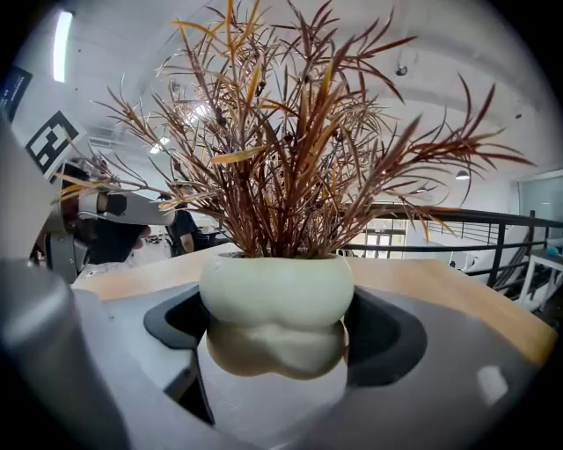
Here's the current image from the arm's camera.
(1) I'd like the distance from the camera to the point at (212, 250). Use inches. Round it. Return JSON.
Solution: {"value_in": 26}
